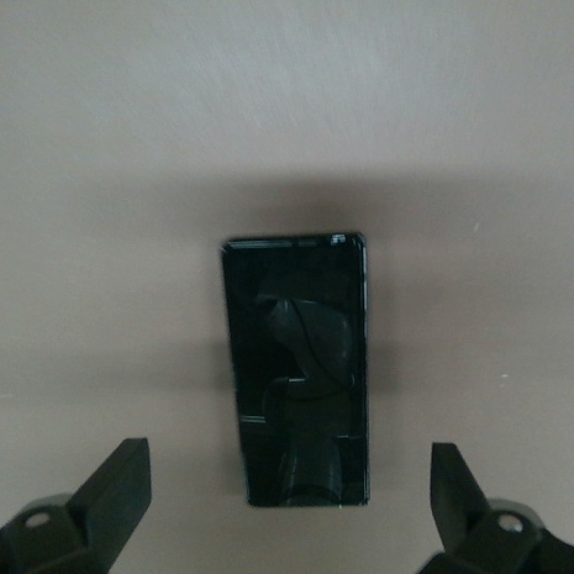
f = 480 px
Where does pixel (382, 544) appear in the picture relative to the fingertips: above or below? Below
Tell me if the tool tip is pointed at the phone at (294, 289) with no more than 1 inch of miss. No
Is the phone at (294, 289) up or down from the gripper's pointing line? Up
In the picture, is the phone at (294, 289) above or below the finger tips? Above
